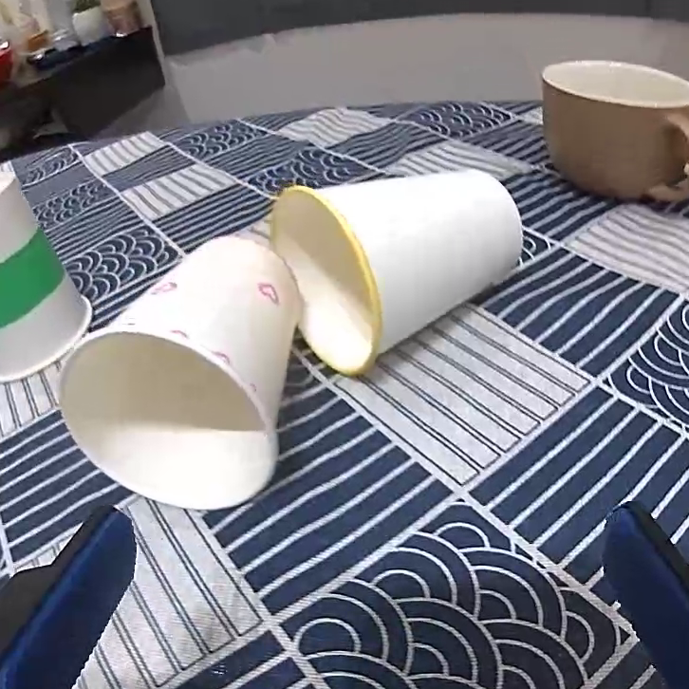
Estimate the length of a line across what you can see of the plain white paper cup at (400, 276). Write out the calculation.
Actual span ≈ 6.3 cm
Edge pixels: (391, 179), (406, 338)
Span in pixels = √((406 − 391)² + (338 − 179)²) = 160 px
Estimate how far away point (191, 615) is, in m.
0.163
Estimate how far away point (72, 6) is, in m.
0.946
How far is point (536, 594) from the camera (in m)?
0.155
